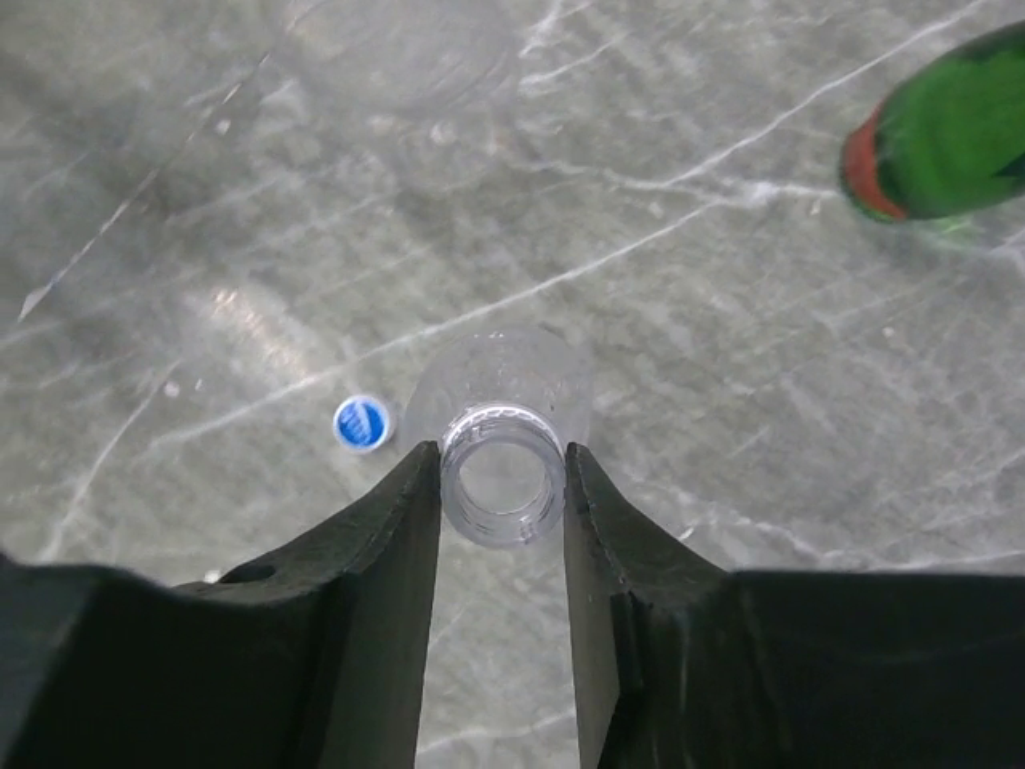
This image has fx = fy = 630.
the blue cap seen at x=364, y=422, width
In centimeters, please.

3.0

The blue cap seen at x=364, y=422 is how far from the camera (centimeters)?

32.6

